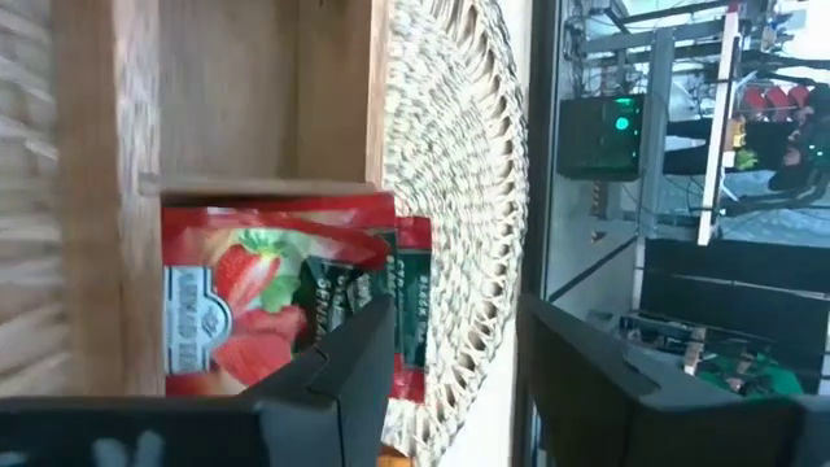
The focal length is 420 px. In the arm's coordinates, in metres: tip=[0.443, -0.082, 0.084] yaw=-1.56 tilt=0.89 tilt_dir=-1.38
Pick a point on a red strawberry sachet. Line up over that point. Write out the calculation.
Red strawberry sachet: pixel (263, 267)
Going straight down, the gripper lands at: (364, 280)
Gap right in the picture ≈ -0.026 m
Gap up in the picture ≈ 0.007 m
Picture right, in the arm's axes = (cos(yaw), sin(yaw)) = (cos(-1.56), sin(-1.56)) = (0.011, -1.000)
Picture up, in the arm's axes = (-sin(yaw), cos(yaw)) = (1.000, 0.011)
Move = gap right × picture right + gap up × picture up = -0.026 × (0.011, -1.000) + 0.007 × (1.000, 0.011) = (0.007, 0.026) m
Goal = tip + move = (0.443, -0.082) + (0.007, 0.026) = (0.450, -0.056) m
Distance to move = √(0.007² + 0.026²) = 0.027 m
Lined up before the move (within 0.02 m)? 0.027 ≥ 0.02, so no
